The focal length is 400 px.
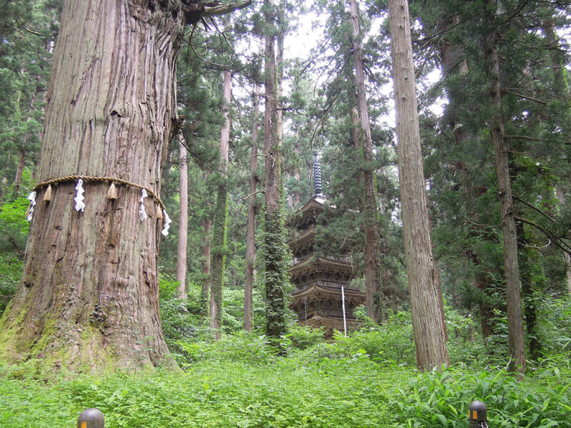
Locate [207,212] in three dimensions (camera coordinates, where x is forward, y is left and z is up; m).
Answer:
(18.00, 3.49, 0.05)

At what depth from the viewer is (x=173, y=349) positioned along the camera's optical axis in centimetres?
646

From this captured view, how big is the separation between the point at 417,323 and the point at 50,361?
13.2 ft

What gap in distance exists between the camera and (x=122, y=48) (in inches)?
192

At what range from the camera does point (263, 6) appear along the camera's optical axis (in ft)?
47.0

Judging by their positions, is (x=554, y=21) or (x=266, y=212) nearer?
(x=554, y=21)

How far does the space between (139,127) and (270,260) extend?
22.1 feet

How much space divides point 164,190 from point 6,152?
8618mm

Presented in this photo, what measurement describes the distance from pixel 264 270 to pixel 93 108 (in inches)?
282

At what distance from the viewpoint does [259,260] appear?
11625 mm

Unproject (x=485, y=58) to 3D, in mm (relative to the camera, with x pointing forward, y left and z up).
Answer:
(6961, -3460, 2683)

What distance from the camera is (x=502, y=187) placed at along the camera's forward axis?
20.0 feet

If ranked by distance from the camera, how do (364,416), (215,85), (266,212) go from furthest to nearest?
(215,85) > (266,212) > (364,416)

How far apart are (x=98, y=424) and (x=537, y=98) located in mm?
9158

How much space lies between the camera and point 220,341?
7449mm

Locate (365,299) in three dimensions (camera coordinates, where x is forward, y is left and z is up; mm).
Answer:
(22797, -4504, -4867)

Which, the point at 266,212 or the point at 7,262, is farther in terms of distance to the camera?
the point at 266,212

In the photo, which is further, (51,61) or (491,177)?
(51,61)

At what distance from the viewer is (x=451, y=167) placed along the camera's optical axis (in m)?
11.6

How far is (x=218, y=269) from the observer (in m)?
15.7

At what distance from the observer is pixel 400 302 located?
18781 mm

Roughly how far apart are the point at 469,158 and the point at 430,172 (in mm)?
2965

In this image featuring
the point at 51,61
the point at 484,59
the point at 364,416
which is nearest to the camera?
the point at 364,416
